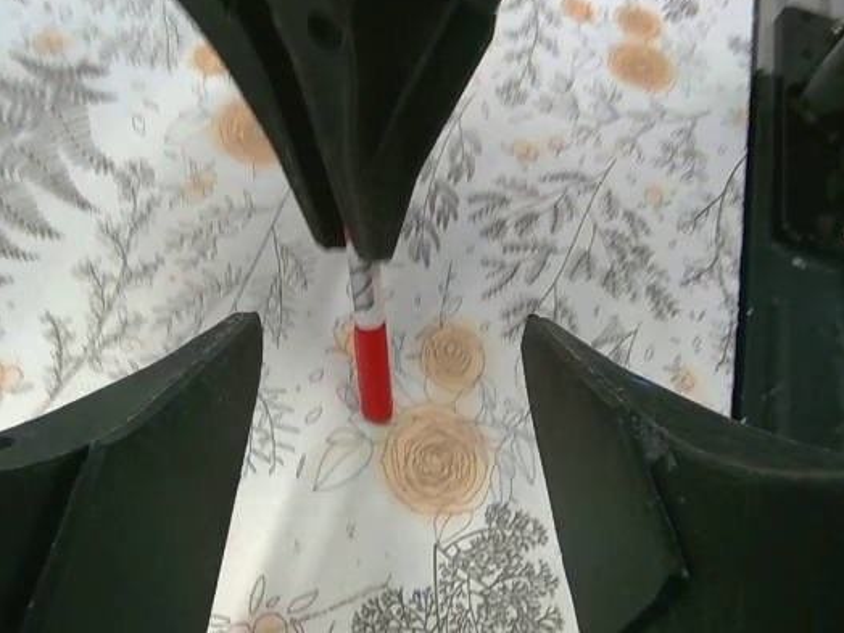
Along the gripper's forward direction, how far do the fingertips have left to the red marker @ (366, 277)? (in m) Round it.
0.04 m or so.

